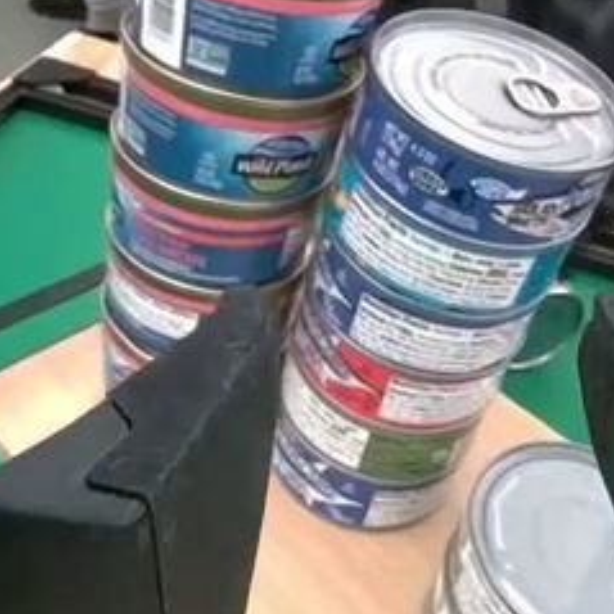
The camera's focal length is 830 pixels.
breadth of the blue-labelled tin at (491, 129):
7.6 centimeters
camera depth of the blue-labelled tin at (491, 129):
24.4 centimeters
